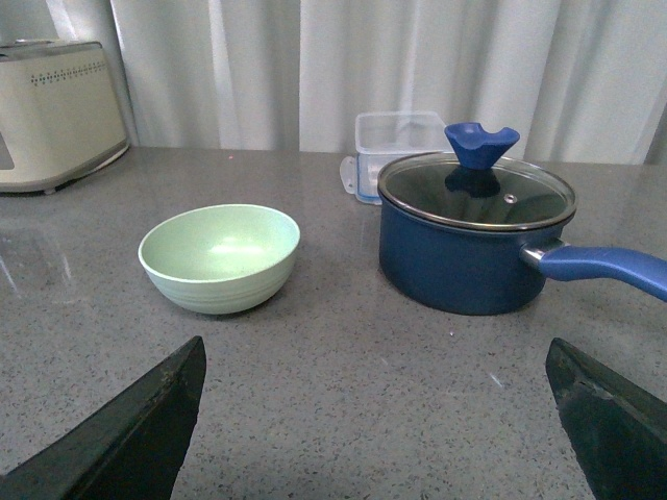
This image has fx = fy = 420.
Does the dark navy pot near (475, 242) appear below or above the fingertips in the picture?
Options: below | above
above
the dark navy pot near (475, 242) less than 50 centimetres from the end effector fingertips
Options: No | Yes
Yes
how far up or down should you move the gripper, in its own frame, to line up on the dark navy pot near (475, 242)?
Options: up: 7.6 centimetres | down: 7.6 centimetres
down: 7.6 centimetres
